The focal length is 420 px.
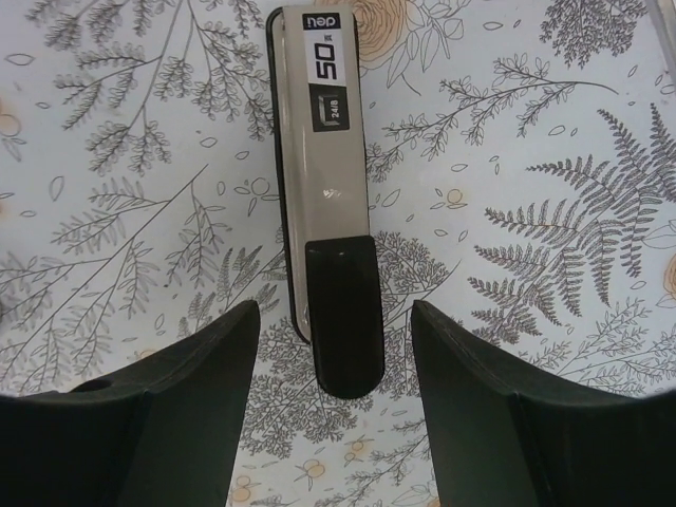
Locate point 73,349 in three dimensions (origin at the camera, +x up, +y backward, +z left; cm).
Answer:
(-4.5, -20.5, 13.2)

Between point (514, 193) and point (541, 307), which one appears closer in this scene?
point (514, 193)

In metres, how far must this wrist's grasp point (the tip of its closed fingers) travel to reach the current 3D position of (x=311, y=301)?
0.009

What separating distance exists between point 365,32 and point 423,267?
0.114m

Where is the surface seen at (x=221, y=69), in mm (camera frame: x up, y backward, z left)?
(79, -173, 49)

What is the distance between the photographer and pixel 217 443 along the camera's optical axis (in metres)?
0.099

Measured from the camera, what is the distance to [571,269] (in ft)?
0.750

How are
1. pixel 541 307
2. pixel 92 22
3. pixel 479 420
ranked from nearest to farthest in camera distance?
1. pixel 479 420
2. pixel 92 22
3. pixel 541 307

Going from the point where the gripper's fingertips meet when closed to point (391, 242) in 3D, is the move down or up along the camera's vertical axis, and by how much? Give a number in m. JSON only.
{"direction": "up", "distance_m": 0.027}

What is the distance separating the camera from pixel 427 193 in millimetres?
203

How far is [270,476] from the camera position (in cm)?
24.8

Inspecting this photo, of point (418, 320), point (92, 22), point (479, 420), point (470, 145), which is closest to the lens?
point (479, 420)

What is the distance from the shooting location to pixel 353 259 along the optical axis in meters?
0.147

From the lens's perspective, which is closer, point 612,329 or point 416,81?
point 416,81

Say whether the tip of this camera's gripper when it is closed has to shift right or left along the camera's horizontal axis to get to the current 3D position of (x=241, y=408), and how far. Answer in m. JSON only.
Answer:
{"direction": "left", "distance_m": 0.027}

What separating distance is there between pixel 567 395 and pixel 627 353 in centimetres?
23.7

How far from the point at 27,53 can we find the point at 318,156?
0.411ft

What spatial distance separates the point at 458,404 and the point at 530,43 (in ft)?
0.563

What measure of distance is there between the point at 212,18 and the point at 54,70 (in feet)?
0.220

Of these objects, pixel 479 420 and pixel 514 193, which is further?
pixel 514 193

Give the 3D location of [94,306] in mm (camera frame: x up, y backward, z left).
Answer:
(-24, -199, 118)

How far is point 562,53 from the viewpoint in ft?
0.622

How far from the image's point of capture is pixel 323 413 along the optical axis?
9.37 inches

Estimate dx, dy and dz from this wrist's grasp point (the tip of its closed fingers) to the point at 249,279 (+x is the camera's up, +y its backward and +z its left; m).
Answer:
(0.009, -0.056, 0.042)

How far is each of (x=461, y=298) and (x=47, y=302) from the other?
0.680 feet

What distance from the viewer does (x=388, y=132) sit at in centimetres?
19.1

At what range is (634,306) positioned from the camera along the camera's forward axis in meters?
0.243
